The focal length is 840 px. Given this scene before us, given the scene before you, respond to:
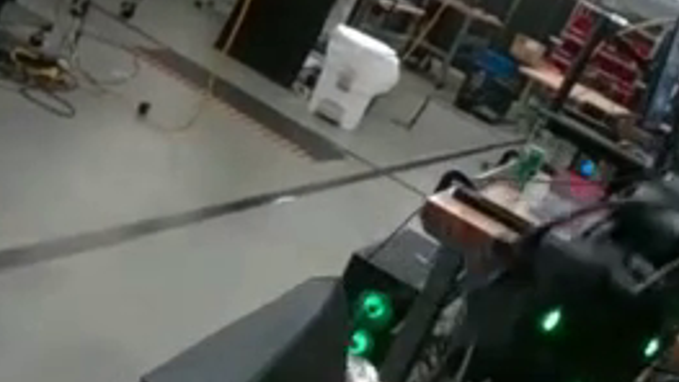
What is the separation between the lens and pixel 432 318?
191.0 centimetres

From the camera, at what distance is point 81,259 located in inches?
111.60

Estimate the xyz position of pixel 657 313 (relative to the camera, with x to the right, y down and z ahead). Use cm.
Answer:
(19.2, 7.5, 48.2)

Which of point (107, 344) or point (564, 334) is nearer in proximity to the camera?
point (564, 334)

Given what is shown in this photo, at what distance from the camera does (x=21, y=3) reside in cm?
492.9

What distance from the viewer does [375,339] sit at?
91.29 inches

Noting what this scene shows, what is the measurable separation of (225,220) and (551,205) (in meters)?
1.822

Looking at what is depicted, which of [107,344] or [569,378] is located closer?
[569,378]

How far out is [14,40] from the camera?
14.264 feet

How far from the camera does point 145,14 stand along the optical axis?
6.133m

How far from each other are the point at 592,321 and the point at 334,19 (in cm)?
543.6

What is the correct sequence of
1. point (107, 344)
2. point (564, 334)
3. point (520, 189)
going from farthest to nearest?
1. point (107, 344)
2. point (520, 189)
3. point (564, 334)

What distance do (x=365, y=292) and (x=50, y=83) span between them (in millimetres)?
2459

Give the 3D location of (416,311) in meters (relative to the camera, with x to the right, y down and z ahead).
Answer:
(0.182, 0.273, 1.908)

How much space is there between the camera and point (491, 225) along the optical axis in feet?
5.844

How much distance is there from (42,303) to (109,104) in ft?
6.515

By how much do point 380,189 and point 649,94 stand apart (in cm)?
212.7

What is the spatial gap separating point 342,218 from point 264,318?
162.19 inches

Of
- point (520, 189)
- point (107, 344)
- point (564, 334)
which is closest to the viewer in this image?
point (564, 334)

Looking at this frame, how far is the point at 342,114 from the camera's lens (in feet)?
18.623

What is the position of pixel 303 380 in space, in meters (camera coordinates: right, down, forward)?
(-0.003, 0.020, 0.089)

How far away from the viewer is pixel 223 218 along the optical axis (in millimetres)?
3613
